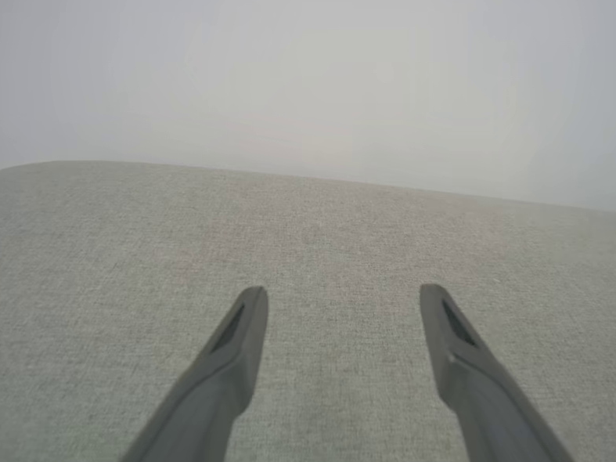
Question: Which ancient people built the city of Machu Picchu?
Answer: The Inca built Machu Picchu.

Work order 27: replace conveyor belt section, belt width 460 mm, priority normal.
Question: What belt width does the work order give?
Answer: The work order gives a belt width of 460 mm.

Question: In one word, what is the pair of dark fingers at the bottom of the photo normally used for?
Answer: Gripping

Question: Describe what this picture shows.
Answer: Two dark gripper fingers reach in from the bottom of the view over an empty, grey textured surface, with a plain pale background behind it.

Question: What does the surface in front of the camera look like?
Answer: It is a flat, grey surface with a fine, fabric-like texture.

Question: Relative to the spot at (403, 294), how far back does the bare pale wall seen at (321, 64) sit?
Answer: roughly 24.8 centimeters

Question: How much extra distance from the camera does the spot at (481, 243) have compared with the spot at (376, 418)?
Answer: roughly 10.2 centimeters

